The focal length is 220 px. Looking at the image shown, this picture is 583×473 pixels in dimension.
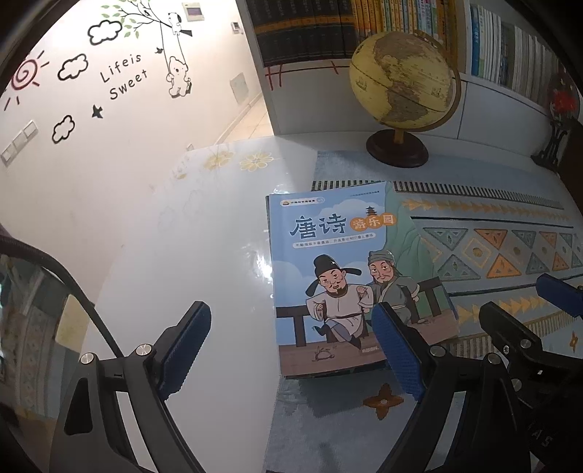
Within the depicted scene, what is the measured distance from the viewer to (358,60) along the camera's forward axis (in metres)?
0.25

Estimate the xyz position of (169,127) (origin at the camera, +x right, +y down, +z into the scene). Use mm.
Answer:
(-940, -904, 1410)

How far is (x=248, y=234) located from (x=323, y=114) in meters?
0.34

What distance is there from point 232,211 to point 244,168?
0.428ft

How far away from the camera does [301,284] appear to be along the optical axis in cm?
20.8

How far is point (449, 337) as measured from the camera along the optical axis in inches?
5.82

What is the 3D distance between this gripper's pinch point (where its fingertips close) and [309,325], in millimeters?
67

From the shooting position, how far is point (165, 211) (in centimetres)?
43.7

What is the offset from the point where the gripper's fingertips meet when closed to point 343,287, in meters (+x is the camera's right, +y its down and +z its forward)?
(0.051, 0.007, 0.071)

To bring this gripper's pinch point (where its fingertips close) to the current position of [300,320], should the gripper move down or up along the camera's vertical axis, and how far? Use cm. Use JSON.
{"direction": "down", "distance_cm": 3.3}

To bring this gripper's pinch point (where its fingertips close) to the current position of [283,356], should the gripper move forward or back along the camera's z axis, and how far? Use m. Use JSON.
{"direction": "forward", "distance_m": 0.037}

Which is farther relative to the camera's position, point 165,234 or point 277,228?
point 165,234

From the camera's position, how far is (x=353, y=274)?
0.21 metres

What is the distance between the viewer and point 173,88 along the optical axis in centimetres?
133.2

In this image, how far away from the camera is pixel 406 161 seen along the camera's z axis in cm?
36.7

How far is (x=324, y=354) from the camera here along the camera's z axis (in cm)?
16.7

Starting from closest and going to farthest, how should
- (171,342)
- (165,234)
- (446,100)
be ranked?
(171,342) → (446,100) → (165,234)

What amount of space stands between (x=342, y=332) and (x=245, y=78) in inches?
132.13

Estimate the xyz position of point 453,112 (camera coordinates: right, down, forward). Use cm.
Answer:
(29.7, -23.7, 27.1)

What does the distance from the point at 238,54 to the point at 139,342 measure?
10.927 ft

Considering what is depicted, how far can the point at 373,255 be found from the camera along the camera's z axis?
0.22m

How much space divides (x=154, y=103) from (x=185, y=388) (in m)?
1.78

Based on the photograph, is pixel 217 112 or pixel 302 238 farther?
pixel 217 112

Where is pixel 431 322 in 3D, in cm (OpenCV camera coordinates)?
(12.8, 7.2, 16.2)

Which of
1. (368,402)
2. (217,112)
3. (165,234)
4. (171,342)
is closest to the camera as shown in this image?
(171,342)

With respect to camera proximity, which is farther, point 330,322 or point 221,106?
point 221,106

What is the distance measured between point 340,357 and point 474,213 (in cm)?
33.1
